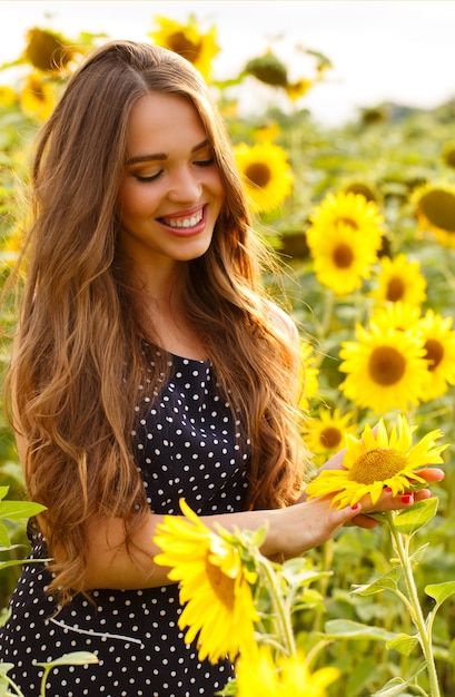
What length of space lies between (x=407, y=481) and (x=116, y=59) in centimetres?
94

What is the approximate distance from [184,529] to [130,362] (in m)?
0.82

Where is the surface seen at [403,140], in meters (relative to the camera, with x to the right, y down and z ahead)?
(0.96, -1.14, 5.88)

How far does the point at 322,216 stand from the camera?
9.15 feet

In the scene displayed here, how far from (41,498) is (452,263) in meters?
1.95

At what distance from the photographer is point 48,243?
1810 millimetres

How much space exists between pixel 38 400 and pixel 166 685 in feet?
1.65

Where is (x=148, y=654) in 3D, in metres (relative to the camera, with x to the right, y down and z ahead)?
(-0.13, 0.49, 1.72)

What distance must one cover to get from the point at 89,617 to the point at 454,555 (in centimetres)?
128

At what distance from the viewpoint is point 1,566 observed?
1283mm

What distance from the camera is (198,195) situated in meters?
1.74

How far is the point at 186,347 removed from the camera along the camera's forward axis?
1902 millimetres

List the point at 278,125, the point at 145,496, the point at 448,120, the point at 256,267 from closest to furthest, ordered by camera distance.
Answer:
the point at 145,496
the point at 256,267
the point at 278,125
the point at 448,120

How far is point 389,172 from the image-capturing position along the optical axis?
3.57m

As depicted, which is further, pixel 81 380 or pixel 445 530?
pixel 445 530

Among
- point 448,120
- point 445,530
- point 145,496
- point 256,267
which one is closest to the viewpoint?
point 145,496

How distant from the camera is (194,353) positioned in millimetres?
1901

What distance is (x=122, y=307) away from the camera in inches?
72.3

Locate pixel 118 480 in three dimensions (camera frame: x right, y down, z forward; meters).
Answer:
(-0.17, 0.20, 1.63)

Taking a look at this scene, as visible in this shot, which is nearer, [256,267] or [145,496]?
[145,496]

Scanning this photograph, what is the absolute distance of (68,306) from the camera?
1.78 meters

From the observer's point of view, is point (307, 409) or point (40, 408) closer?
point (40, 408)

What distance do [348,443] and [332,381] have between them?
5.01ft
